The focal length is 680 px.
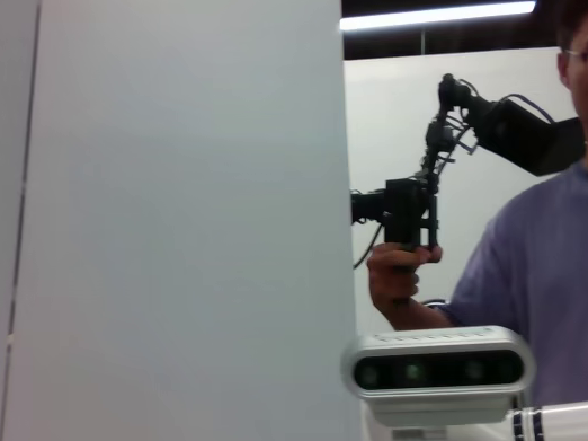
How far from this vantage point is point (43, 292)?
0.80 meters

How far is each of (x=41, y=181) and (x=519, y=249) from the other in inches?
28.35

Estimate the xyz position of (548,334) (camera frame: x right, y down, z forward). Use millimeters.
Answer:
(372, 167, 1025)

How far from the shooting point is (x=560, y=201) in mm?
1073

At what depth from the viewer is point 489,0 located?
469.9 cm

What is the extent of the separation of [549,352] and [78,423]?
66.6 centimetres

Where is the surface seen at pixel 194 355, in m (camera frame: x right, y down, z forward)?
(-0.114, 0.155, 0.783)

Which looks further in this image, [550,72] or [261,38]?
[550,72]

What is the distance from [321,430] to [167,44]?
0.51 meters

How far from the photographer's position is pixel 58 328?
2.576 feet

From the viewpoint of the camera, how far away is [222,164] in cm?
84.5

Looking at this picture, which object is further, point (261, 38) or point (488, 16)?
point (488, 16)

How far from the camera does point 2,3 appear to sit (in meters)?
0.79

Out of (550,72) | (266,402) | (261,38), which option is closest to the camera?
(266,402)

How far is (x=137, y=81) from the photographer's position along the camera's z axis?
865mm

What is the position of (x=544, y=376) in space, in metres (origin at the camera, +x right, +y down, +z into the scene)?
(0.365, 0.227, 1.019)

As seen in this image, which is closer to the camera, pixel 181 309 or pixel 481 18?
pixel 181 309

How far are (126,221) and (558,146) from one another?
3.164 feet

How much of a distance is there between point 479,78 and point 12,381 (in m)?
3.66

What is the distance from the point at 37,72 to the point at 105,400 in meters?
0.41

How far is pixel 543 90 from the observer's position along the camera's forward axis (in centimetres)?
400.5

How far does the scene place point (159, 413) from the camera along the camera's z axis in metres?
0.77

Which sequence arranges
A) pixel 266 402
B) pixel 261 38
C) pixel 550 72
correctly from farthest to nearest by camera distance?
pixel 550 72
pixel 261 38
pixel 266 402
